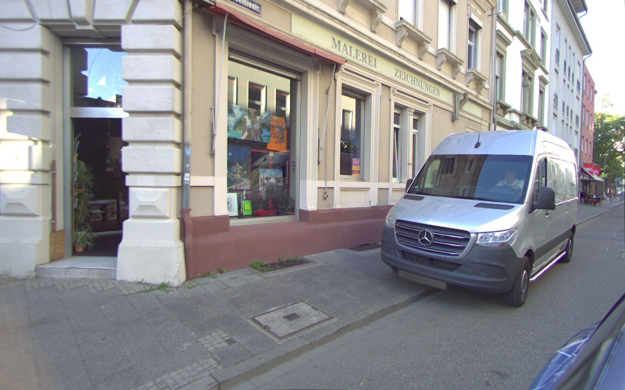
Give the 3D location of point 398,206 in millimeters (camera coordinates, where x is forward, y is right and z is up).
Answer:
(5067, 1409, -229)

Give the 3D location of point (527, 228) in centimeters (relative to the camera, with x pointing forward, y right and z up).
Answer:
(431, 292, -47)

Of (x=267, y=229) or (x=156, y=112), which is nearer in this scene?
(x=156, y=112)

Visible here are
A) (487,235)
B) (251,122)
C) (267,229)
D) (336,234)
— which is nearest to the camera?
(487,235)

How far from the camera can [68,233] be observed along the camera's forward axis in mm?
5017

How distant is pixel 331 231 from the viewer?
22.5 feet

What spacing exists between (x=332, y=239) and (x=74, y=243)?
459 cm

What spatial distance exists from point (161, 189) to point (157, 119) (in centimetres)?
95

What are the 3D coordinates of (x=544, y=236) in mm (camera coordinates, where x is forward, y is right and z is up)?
(4859, 3549, -651)

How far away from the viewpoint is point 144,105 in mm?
4498

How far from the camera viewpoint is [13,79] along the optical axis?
460 centimetres

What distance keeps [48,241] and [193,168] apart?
7.45ft

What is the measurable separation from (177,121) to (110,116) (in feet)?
4.03

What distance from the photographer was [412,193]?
212 inches

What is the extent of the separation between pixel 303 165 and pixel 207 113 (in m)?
2.30

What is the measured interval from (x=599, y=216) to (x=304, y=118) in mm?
21542

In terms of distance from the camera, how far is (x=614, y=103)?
56.7 metres

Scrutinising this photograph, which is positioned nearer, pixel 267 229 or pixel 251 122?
pixel 267 229

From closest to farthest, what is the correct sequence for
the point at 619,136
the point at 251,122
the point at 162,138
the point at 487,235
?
the point at 487,235 < the point at 162,138 < the point at 251,122 < the point at 619,136

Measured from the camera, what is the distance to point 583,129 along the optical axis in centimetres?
3002

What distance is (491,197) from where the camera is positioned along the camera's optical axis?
458 cm

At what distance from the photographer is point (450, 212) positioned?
4367 mm

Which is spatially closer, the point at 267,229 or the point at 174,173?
the point at 174,173
